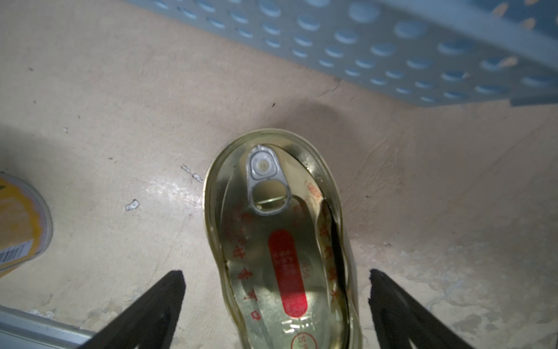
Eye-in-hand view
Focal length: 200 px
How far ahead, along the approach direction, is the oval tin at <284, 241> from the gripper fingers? Approximately 1.3 centimetres.
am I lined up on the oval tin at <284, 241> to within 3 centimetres yes
